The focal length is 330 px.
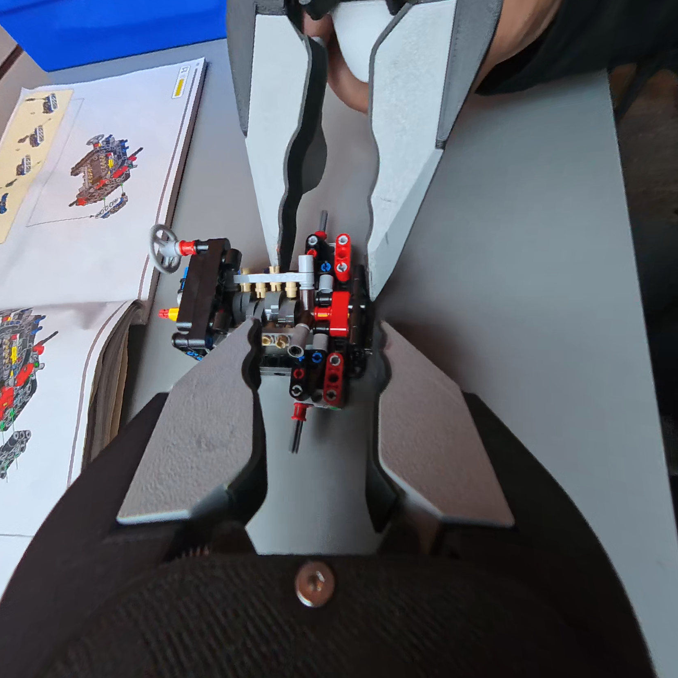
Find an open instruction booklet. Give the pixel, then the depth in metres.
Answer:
(54,258), 0.226 metres

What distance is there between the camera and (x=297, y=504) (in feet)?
0.491

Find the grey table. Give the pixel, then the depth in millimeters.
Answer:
(520, 301), 179 millimeters

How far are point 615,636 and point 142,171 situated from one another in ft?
1.085

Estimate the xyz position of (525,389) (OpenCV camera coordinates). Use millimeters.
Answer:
(87, 25, 161)

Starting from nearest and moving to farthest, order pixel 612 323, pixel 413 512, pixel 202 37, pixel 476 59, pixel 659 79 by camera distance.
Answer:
pixel 413 512
pixel 476 59
pixel 612 323
pixel 202 37
pixel 659 79

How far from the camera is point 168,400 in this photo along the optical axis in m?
0.086

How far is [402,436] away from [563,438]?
111mm

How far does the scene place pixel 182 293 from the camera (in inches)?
6.27

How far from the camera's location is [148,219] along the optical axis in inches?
9.10

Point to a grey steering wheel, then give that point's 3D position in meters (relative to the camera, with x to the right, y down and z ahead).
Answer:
[164,248], at (-0.088, -0.044, 0.160)

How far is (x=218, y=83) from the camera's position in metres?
0.294

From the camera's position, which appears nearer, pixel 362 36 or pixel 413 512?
pixel 413 512

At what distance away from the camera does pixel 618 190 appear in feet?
0.654

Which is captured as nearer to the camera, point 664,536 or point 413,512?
point 413,512

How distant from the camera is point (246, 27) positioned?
0.132 metres

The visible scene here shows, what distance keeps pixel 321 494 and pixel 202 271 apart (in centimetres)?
11.8

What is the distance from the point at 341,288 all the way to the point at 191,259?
7.3 cm

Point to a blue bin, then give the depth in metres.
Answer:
(96, 4), 0.295 metres

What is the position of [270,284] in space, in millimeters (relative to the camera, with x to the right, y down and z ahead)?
(-34, -26, 161)

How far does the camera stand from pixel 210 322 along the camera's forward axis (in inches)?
5.64
